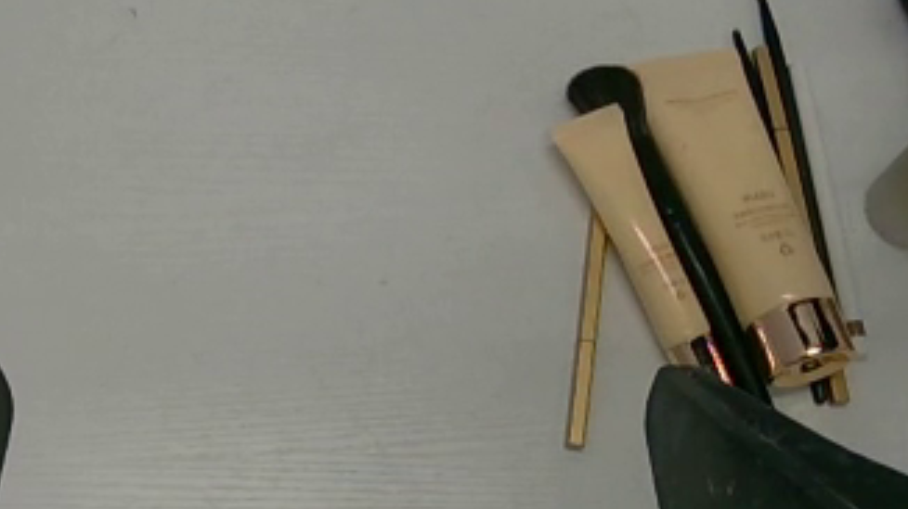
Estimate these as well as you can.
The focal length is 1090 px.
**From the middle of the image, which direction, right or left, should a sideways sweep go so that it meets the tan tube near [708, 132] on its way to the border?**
right

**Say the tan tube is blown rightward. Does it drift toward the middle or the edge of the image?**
the edge

